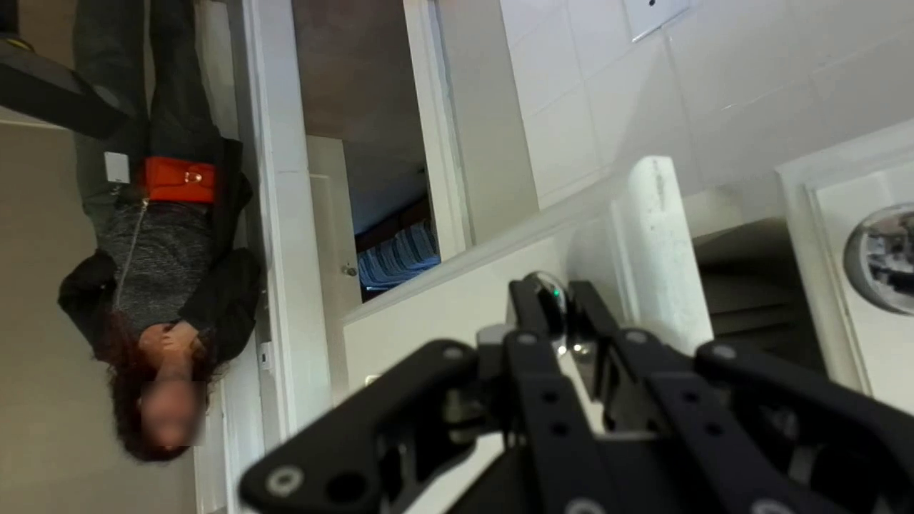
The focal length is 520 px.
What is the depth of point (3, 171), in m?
2.451
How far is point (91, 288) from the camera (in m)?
1.514
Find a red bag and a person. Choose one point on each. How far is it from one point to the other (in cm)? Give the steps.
Red bag: at (181, 180), depth ≈ 152.7 cm
Person: at (153, 260), depth ≈ 149.2 cm
Difference in the image plane ≈ 24.2 cm
Depth difference = 152.7 - 149.2 = 3.5 cm
Straight-line distance = √(difference in the image plane² + depth difference²) = √(24.2² + 3.5²) = 24.5 cm
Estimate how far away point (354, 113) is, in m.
3.164
